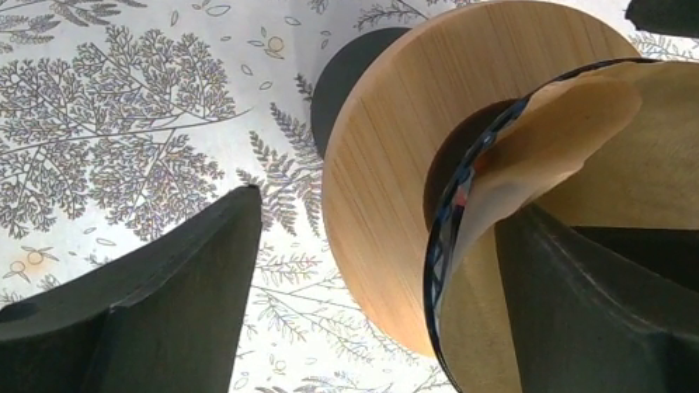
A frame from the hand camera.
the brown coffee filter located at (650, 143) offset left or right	Right by 65 mm.
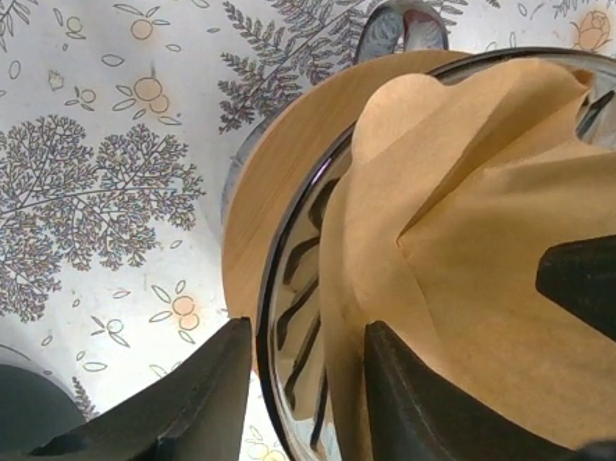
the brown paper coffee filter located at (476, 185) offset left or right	Right by 38 mm.
